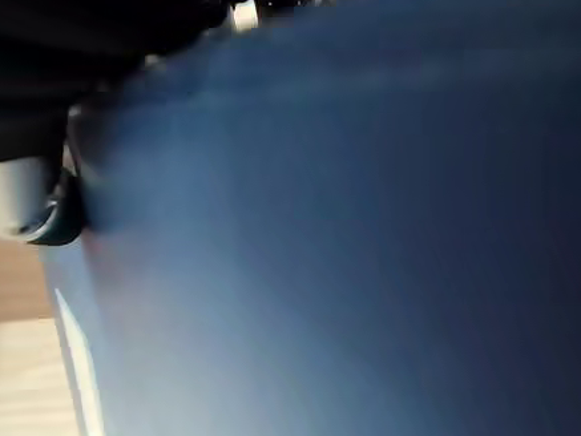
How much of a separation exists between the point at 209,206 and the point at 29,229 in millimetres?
54

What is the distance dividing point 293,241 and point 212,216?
0.02 metres

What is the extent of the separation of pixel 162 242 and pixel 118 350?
0.152ft

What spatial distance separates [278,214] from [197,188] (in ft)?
0.06

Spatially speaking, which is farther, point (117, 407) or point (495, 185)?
point (117, 407)

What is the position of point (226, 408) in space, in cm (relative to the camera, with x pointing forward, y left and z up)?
(7.5, 1.2, -3.4)

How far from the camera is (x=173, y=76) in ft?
0.21

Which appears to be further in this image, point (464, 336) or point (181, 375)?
point (181, 375)

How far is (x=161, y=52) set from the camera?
6.7 centimetres

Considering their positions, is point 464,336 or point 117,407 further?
point 117,407

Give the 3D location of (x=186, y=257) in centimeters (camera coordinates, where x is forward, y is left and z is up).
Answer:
(7.3, 1.8, -0.7)

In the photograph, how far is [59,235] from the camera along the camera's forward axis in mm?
100

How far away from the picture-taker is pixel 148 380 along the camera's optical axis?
9.8cm

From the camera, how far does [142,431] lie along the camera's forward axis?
0.11m

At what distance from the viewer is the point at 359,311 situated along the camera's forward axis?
0.160ft

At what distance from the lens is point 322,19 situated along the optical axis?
0.144 feet

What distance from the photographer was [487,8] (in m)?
0.03

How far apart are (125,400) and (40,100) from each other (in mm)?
81

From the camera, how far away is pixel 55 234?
0.10 meters

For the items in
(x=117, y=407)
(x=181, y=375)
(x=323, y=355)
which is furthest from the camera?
(x=117, y=407)

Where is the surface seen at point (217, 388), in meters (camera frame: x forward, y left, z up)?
(0.076, 0.013, -0.031)

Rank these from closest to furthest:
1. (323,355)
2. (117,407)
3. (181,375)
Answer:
(323,355)
(181,375)
(117,407)

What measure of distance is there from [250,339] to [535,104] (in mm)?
49
